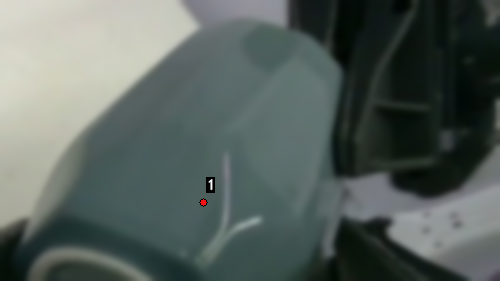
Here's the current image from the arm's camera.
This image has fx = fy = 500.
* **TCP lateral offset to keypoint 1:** right by 0.6 centimeters
